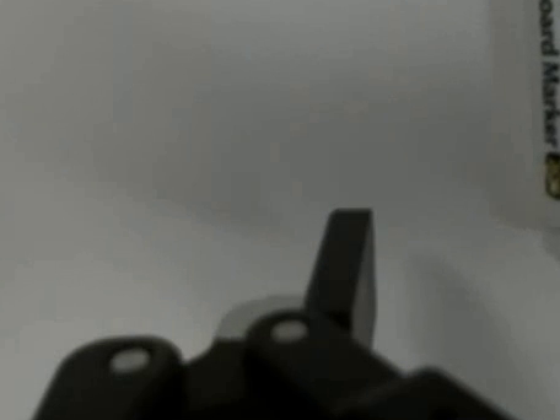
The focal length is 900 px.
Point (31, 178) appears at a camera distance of 7.7 inches.
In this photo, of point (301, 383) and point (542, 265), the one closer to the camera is point (301, 383).
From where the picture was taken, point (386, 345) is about 7.6 inches away.
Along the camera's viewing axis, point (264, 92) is 7.1 inches out.
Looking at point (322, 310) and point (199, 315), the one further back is point (199, 315).
